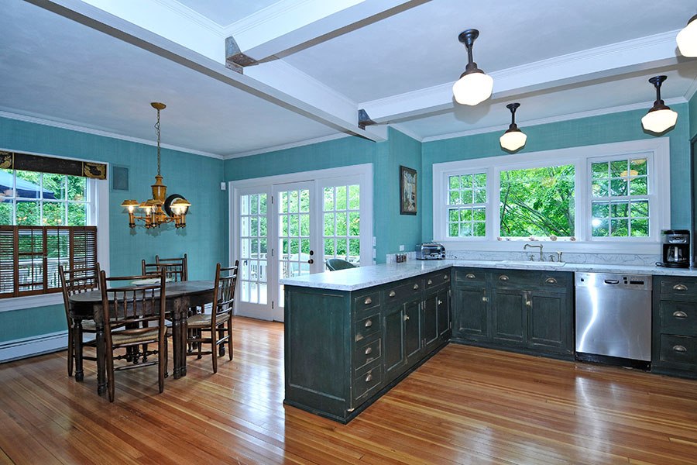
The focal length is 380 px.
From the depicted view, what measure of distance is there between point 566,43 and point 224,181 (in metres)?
5.05

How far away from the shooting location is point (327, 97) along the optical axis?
3.63 metres

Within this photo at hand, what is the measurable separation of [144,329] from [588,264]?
4257 millimetres

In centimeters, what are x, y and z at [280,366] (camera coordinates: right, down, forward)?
(-64, 128, 364)

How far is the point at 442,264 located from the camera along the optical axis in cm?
407

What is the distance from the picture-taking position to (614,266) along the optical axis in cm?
369

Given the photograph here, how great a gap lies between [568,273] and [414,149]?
240cm

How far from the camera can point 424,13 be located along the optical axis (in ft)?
7.79

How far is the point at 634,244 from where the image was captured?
13.1ft

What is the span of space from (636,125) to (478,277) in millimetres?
2270

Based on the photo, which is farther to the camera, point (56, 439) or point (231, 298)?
point (231, 298)

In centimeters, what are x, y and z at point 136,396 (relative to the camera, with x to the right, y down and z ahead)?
(-167, 129, 302)

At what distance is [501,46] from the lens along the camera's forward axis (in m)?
2.82

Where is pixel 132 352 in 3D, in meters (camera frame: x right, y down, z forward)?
(-2.09, 1.16, 3.71)

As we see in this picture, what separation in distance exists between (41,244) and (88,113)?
1521 millimetres

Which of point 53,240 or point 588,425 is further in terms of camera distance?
point 53,240

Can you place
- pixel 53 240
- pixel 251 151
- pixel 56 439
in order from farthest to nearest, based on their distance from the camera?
pixel 251 151 → pixel 53 240 → pixel 56 439

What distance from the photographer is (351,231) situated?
192 inches

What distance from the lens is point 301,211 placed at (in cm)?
538

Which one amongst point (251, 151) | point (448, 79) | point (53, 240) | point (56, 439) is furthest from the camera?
point (251, 151)

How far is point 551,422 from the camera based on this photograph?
8.35 ft

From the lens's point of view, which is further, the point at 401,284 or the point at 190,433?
the point at 401,284

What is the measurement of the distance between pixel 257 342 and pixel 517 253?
3263 millimetres
